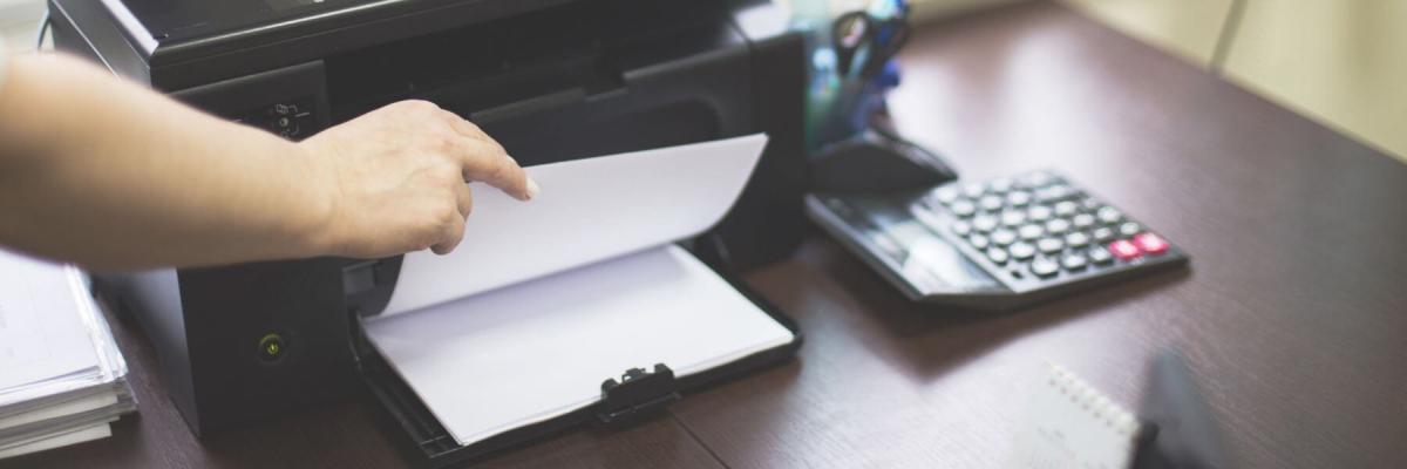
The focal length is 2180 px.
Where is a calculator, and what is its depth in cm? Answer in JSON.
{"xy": [992, 238], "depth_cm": 127.6}
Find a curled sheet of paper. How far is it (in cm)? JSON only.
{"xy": [582, 218], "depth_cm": 116.0}
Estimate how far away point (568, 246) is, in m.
1.176
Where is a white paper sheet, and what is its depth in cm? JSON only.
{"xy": [569, 338], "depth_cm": 117.3}
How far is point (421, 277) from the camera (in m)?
1.138
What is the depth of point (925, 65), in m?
1.531
